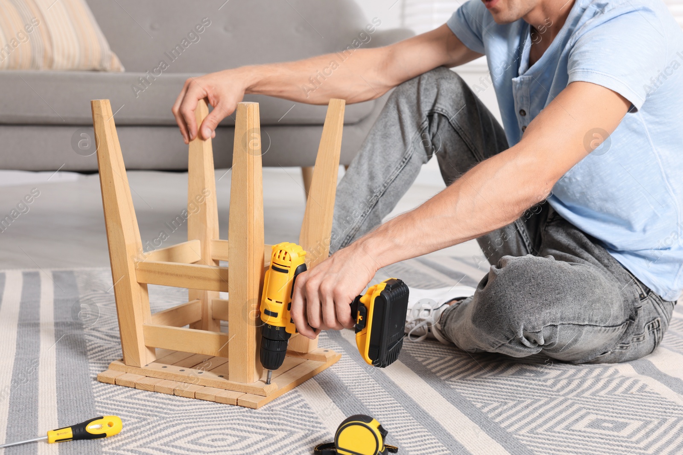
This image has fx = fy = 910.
Guess how far the wooden stool is from the lens. In metres, please. Round it.

1.3

Guess how far the electric screwdriver seen at <278, 304> is from the lens. In metres, please. Round it.

1.2

Guess how far the drill battery pack is from the lens. In metres, please. Round it.

1.2

Guess how far point <581, 239> is from the lens. In metres, please. Round it.

1.5

Guess how far point <610, 186> is from the lens. In metres, please. Round it.

1.4

Guess how far point <616, 11> is from the lens. In metres, please. Round it.

1.3

Camera distance of point <129, 340>? In metres, please. Round it.

1.4

Quick check: how far is the drill battery pack seen at <381, 321> from point <616, 11>? In metres, please. Round it.

0.6

